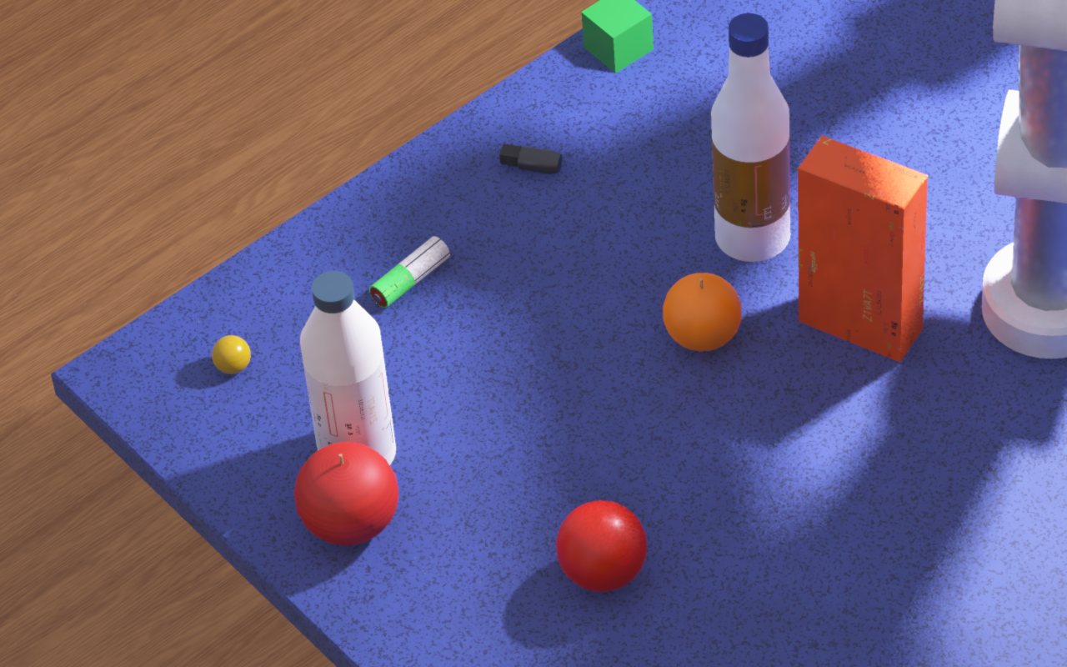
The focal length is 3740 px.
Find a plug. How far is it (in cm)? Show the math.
Location: (531, 158)
Edge pixels: (499, 154), (561, 163)
Size in the image = sqrt((561 - 499)**2 + (163 - 154)**2) = 63 px
Physical size ~ 5.1 cm
Depth = focal length * physical size / size in the image = 3740 * 5.1 / 63 = 302.8 cm
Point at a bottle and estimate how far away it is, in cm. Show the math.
Location: (346, 369)
Edge pixels: (305, 375), (384, 364)
Size in the image = sqrt((384 - 305)**2 + (375 - 364)**2) = 80 px
Physical size ~ 5.8 cm
Depth = focal length * physical size / size in the image = 3740 * 5.8 / 80 = 271.1 cm
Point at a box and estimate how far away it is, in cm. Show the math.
Location: (861, 248)
Edge pixels: (799, 246), (924, 250)
Size in the image = sqrt((924 - 799)**2 + (250 - 246)**2) = 125 px
Physical size ~ 9.7 cm
Depth = focal length * physical size / size in the image = 3740 * 9.7 / 125 = 290.2 cm
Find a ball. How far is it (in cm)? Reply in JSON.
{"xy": [231, 354], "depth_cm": 289.0}
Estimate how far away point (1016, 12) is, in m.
2.546
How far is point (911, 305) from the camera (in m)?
2.851
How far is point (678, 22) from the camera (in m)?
3.135
